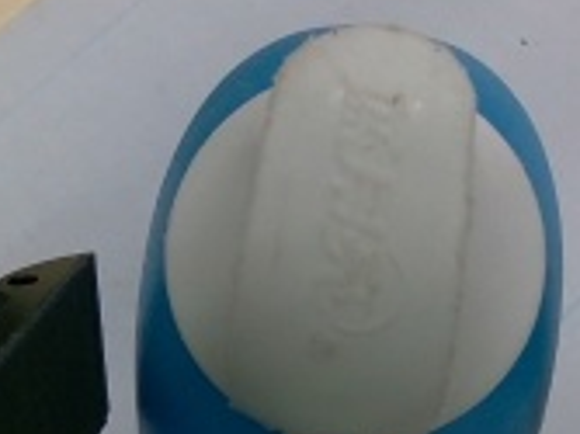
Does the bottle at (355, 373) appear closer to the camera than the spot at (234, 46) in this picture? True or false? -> True
